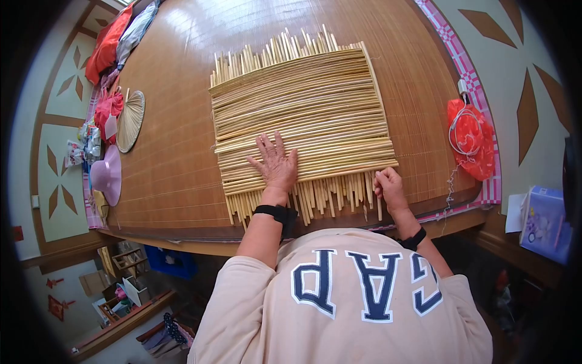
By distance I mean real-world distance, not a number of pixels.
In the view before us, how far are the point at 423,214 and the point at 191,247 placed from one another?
2.570 feet

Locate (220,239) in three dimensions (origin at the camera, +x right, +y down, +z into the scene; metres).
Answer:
(-0.234, 0.192, 0.551)

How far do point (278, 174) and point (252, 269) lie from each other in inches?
9.42

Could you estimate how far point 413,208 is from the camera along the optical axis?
45.0 cm

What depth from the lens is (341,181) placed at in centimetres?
46.8

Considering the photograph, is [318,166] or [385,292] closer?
[385,292]

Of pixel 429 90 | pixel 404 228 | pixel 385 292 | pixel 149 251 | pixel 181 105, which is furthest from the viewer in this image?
pixel 149 251

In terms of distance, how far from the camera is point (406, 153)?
0.44m

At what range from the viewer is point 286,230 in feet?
1.47

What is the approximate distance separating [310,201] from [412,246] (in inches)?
11.06

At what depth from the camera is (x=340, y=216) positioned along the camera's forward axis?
1.583ft

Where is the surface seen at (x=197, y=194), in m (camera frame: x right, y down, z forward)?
(-0.319, 0.049, 0.570)

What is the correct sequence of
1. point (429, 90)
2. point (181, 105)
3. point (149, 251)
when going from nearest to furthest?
point (429, 90), point (181, 105), point (149, 251)

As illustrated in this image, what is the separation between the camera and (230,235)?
0.54 metres

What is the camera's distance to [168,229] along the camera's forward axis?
61.3 cm

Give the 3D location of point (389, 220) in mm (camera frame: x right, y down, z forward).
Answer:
(270, 113, 461)

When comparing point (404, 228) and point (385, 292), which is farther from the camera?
point (404, 228)

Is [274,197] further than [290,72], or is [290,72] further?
[290,72]

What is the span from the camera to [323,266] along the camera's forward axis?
0.21m

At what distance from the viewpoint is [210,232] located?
562 mm

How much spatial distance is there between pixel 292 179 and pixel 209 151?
302mm

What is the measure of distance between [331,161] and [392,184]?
6.33 inches

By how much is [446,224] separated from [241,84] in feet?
2.55
